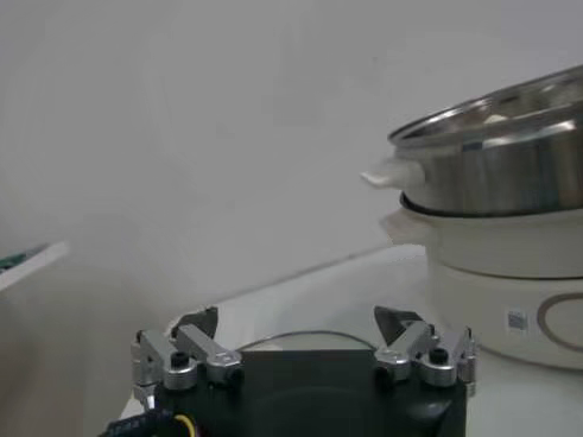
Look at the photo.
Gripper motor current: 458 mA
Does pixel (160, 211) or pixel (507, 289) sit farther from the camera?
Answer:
pixel (160, 211)
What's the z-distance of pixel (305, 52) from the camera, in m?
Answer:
0.653
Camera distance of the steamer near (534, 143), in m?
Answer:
0.274
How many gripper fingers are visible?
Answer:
Two
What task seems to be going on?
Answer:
The gripper seems to be working near a cooking pot on a white surface, though the exact task isn't clear.
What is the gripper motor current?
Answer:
458 mA
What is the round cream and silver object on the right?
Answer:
It looks like an electric cooking pot with a metal steamer section on top.
